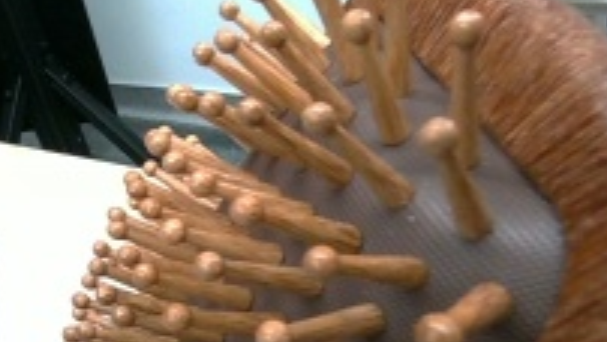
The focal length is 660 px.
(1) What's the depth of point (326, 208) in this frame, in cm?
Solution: 7.0 centimetres
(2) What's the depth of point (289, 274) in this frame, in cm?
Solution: 6.9 centimetres
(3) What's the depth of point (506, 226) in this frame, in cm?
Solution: 5.9 centimetres
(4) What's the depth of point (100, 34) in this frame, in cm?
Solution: 165.5 centimetres
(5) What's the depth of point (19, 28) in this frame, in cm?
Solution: 132.0 centimetres
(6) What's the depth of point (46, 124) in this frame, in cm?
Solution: 145.7 centimetres
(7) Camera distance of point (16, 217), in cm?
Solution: 42.0 centimetres
